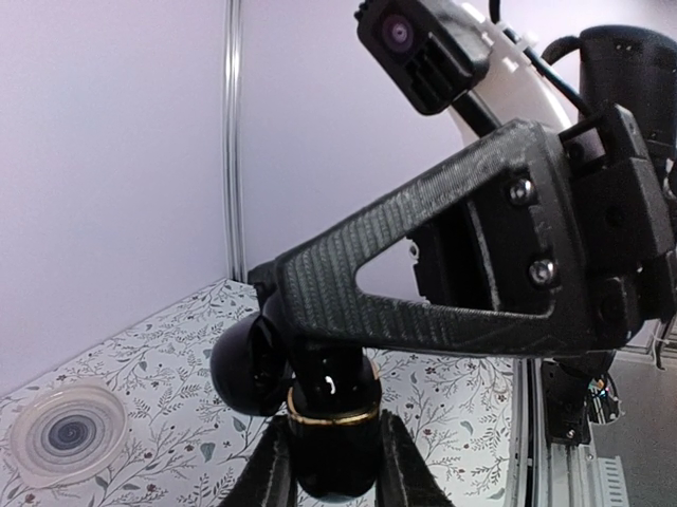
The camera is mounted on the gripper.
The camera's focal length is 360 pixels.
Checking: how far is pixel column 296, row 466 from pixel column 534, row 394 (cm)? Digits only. 55.8
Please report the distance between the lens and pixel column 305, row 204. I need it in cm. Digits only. 80.4
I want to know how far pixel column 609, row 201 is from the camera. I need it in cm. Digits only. 7.7
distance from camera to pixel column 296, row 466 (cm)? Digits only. 7.0
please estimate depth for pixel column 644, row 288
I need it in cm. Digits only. 7.3
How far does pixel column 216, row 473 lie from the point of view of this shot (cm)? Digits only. 35.2
